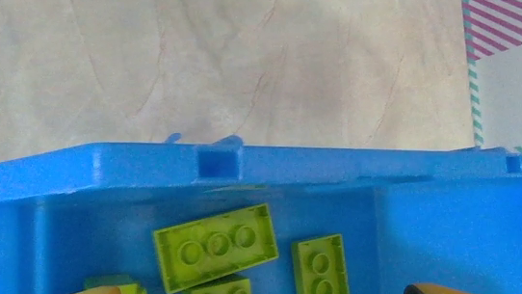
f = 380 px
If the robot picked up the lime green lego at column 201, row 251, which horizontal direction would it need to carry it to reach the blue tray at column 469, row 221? right
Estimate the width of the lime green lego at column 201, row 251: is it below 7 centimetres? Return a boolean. true
